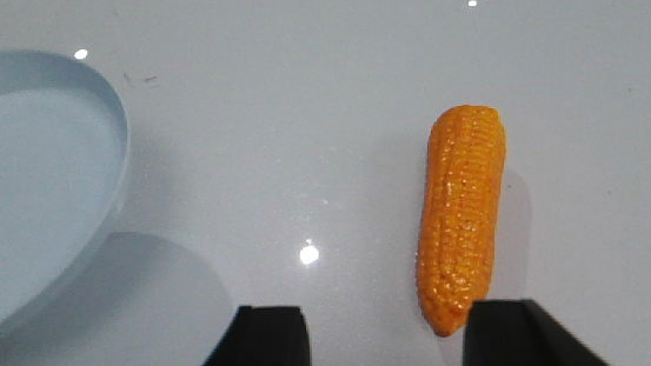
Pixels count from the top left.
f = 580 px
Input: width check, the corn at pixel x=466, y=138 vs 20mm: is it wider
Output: yes
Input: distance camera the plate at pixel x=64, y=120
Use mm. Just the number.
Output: 360
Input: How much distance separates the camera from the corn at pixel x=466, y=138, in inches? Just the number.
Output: 12.5
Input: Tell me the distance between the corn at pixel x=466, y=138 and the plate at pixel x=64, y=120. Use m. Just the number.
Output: 0.246
